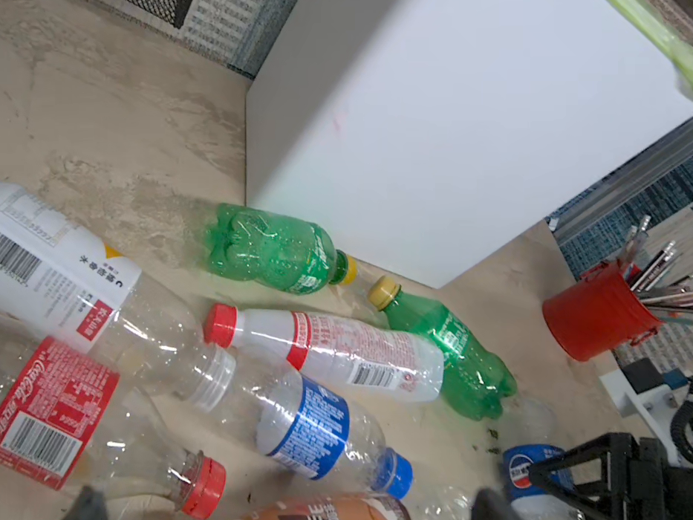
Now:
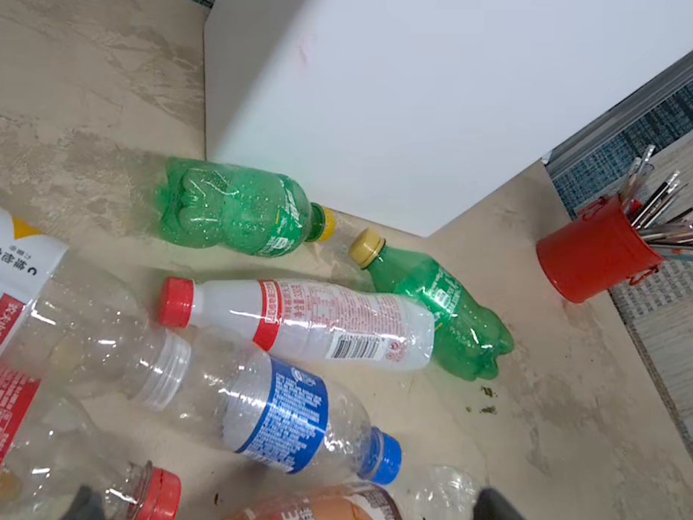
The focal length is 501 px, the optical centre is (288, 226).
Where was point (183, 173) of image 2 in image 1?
[232, 215]
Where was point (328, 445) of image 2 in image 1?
[348, 455]
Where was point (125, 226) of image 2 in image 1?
[178, 259]
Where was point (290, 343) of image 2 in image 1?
[317, 367]
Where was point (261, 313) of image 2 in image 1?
[293, 339]
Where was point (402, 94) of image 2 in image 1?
[418, 159]
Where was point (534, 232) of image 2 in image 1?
[540, 293]
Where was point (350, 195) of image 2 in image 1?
[374, 242]
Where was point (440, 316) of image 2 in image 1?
[449, 356]
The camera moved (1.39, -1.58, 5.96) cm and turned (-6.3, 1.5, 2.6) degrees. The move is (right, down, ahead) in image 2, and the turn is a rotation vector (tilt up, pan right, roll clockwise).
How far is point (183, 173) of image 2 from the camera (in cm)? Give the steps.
Match in image 1: (232, 215)
Lens distortion: small
With the camera's turn undone = (232, 215) rotated by (6.3, -1.5, -2.6) degrees = (216, 162)
Shift in x = 216 - 183 = 33 px
Pixels from centre = 216 - 288 = -72 px
Depth = (focal length * move right - pixels from centre * move ahead) / shift = (501 * 1.39 - (-72) * 5.96) / 33 = (696.39 - (-429.12)) / 33 = 1125.51 / 33 = 34.1 cm
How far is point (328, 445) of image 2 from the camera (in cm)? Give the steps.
Match in image 1: (348, 455)
Lens distortion: small, but non-square pixels can throw off triangulation
Estimated depth: about 29.0 cm
